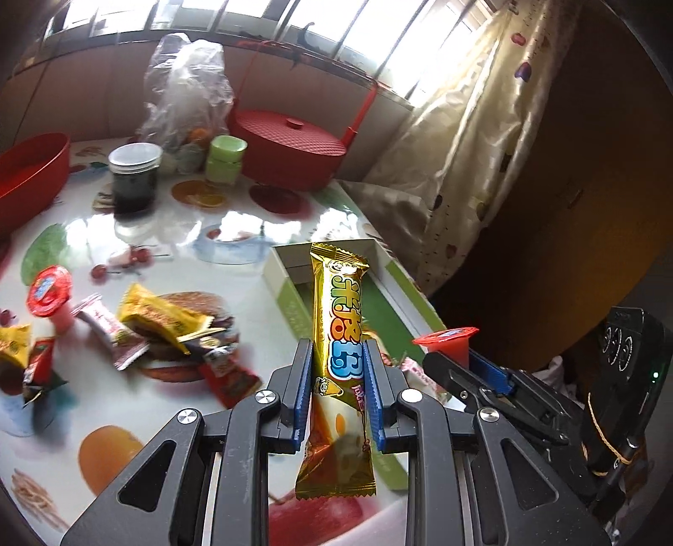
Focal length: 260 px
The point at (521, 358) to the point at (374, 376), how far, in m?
0.988
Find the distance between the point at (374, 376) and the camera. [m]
0.091
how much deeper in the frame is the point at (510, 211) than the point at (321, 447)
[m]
0.597
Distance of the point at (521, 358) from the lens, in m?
0.754
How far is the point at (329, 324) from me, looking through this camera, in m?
0.118
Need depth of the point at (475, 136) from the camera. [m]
0.522
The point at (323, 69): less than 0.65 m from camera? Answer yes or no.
yes
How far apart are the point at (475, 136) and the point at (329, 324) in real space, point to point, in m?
0.677
